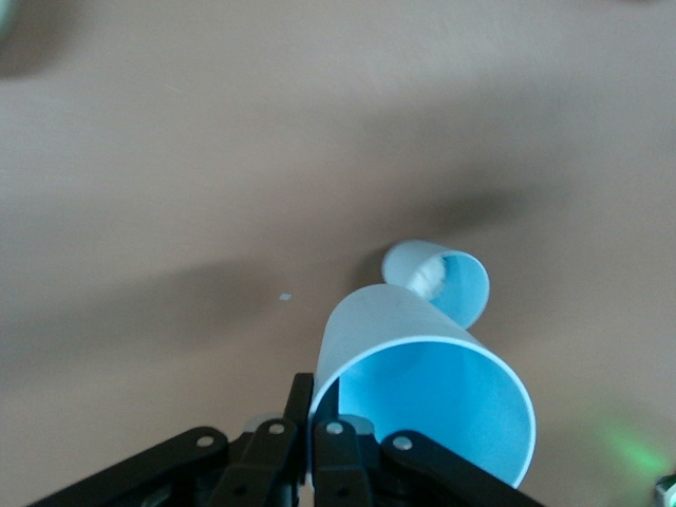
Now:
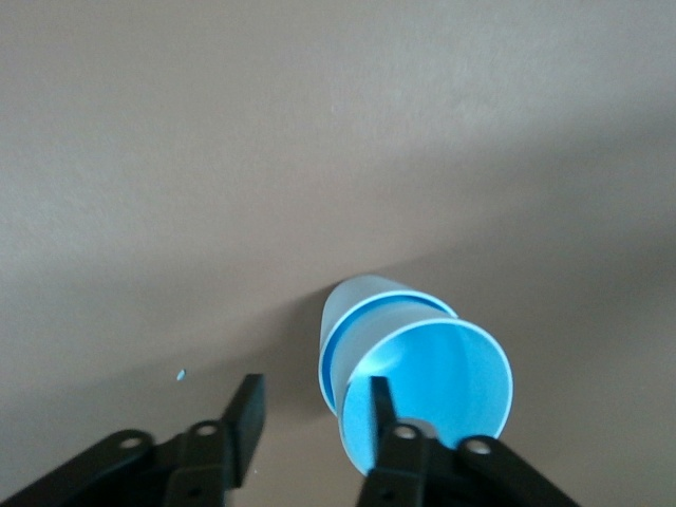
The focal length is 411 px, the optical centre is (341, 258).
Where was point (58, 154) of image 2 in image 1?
[228, 136]
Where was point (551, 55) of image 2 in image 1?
[548, 107]
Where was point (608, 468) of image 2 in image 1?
[539, 378]
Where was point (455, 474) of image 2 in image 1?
on the gripper
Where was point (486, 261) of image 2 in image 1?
[488, 237]
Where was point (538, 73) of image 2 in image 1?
[538, 118]
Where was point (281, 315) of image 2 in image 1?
[356, 261]
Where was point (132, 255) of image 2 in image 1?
[266, 211]
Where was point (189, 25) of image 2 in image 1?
[329, 58]
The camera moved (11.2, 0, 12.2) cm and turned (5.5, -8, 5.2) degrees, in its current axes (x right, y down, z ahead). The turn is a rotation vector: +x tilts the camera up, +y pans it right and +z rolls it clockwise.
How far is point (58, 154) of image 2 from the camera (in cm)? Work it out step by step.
Same point in image 1: (228, 136)
Lens distortion: small
Corrected for the turn = (228, 136) rotated by (-5.5, 8, -5.2) degrees = (281, 188)
Parallax in x = 281 − 58 = 223 px
Pixels from centre = 281 − 341 = -60 px
Depth = (focal length × move right − pixels from centre × move ahead) ÷ parallax = (411 × 11.2 − (-60) × 12.2) ÷ 223 = (4603.2 − (-732)) ÷ 223 = 5335.2 ÷ 223 = 23.9 cm
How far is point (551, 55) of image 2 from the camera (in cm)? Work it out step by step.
Same point in image 1: (548, 107)
Lens distortion: small
Corrected for the turn = (548, 107) rotated by (-5.5, 8, -5.2) degrees = (603, 119)
Parallax in y = 119 − 55 = 64 px
Pixels from centre = 119 − 258 = -139 px
Depth = (focal length × move down − pixels from centre × move ahead) ÷ parallax = (411 × 0 − (-139) × 12.2) ÷ 64 = (0 − (-1695.8)) ÷ 64 = 1695.8 ÷ 64 = 26.5 cm
